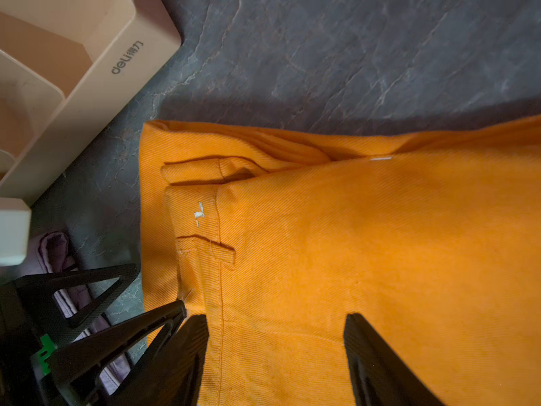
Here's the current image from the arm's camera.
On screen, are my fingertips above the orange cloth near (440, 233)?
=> No
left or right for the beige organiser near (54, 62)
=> Left
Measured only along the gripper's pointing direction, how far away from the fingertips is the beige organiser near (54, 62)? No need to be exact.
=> 13 centimeters
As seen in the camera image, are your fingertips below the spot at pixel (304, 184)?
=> Yes
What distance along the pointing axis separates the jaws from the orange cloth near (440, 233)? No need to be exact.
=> 5 centimeters
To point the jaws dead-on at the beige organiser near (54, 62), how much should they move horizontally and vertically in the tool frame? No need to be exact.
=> Left: 16 centimeters; up: 10 centimeters
